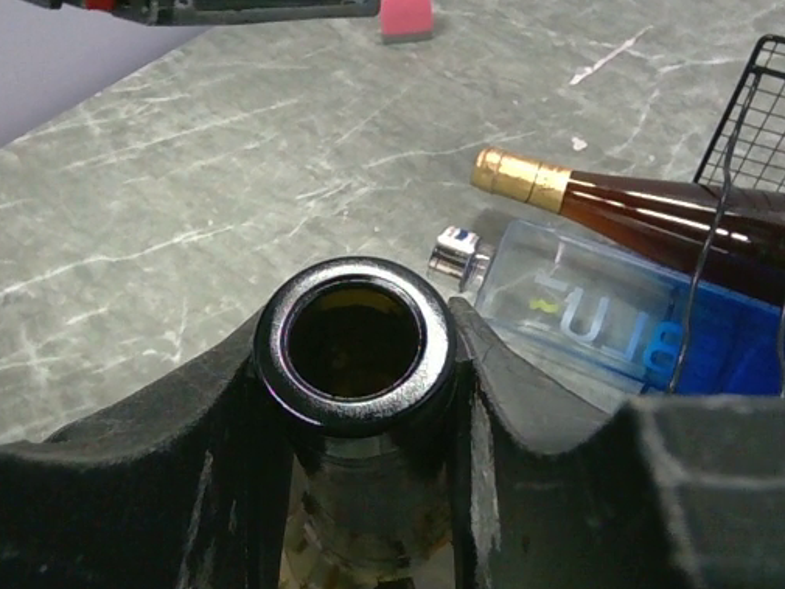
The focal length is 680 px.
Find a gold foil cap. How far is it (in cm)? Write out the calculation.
Location: (516, 177)
Opposite edges: (476, 163), (565, 192)
Size in the image = √((565 − 476)² + (192 − 163)²) = 94 px
Physical size ≈ 5.8 cm
Depth = focal length × physical size ÷ size in the image = 680 × 5.8 ÷ 94 = 42.0 cm
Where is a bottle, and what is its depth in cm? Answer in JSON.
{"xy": [650, 213], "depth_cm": 39.4}
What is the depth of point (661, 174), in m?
0.483
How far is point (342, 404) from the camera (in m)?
0.105
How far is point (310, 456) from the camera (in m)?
0.112
